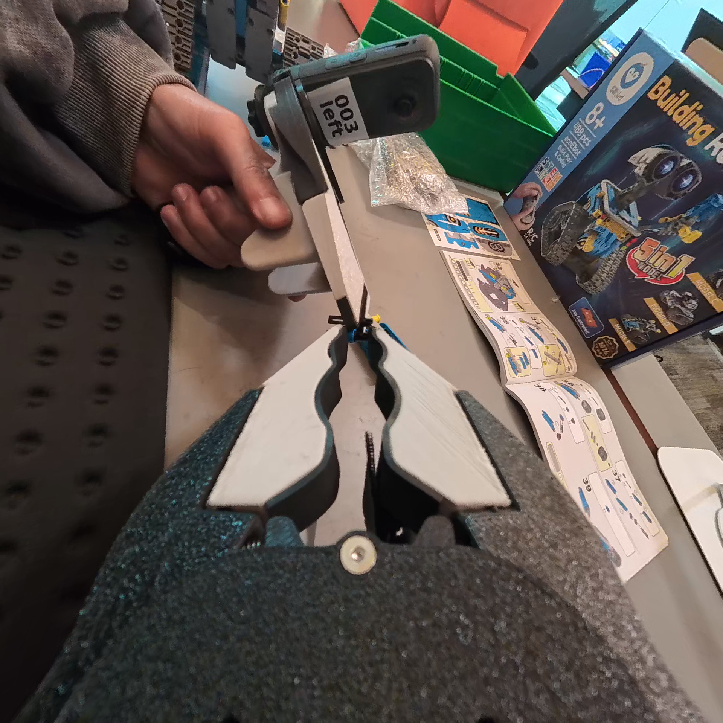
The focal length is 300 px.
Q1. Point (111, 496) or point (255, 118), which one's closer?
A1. point (111, 496)

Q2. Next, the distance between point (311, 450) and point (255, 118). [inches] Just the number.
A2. 9.6

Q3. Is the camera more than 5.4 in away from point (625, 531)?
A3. yes

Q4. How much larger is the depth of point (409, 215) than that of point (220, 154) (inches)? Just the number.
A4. 8.9

